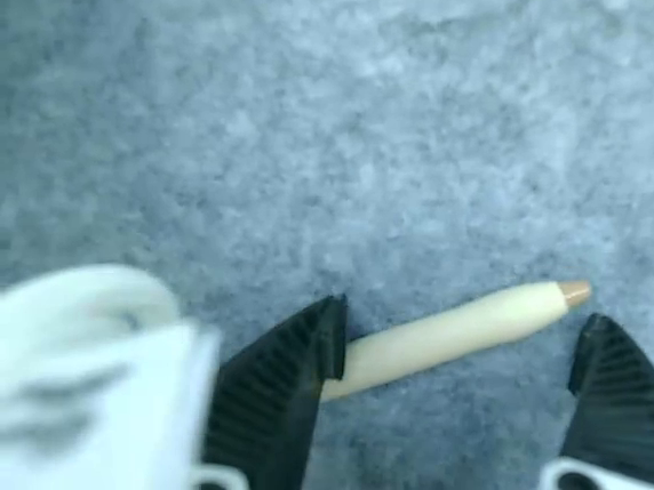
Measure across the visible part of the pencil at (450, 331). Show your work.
Physical size: about 1.0 cm
Endpoints: (444, 311), (459, 356)
Size in pixels = sqrt((459 - 444)^2 + (356 - 311)^2) = 47 px
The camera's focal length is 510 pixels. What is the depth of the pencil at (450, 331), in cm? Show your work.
Distance from the camera = focal length * physical size / size in pixels = 510 * 1.0 / 47 = 10.9 cm
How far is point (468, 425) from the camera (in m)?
0.12
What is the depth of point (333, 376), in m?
0.11
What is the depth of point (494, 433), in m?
0.12
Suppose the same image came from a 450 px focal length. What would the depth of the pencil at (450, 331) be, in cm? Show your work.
Distance from the camera = focal length * physical size / size in pixels = 450 * 1.0 / 47 = 9.6 cm
